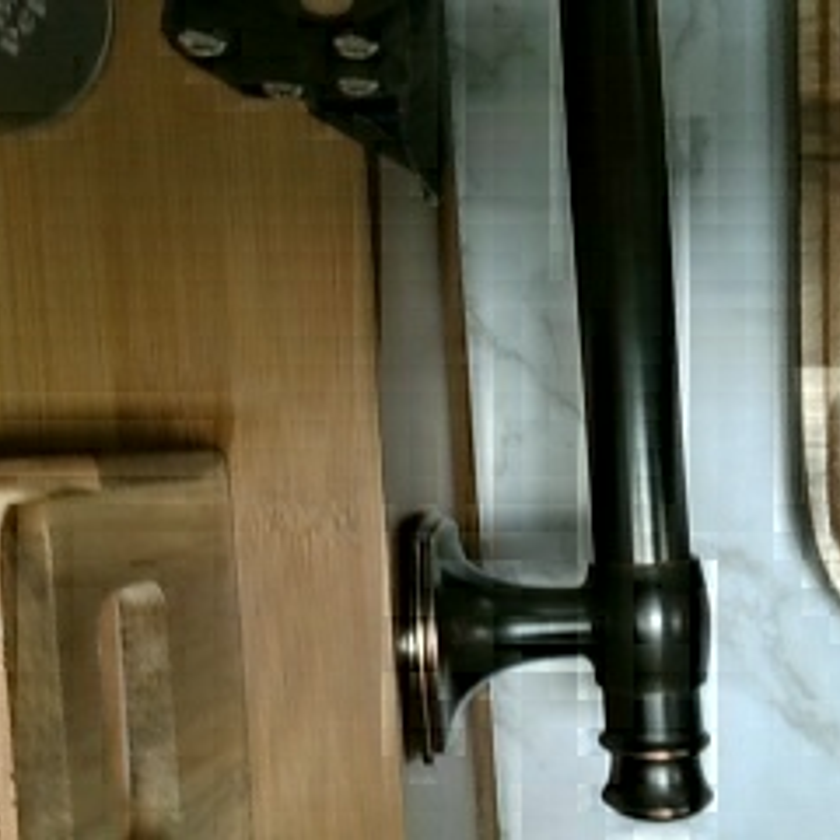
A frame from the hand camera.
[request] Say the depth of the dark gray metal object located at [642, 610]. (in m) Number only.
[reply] 0.230
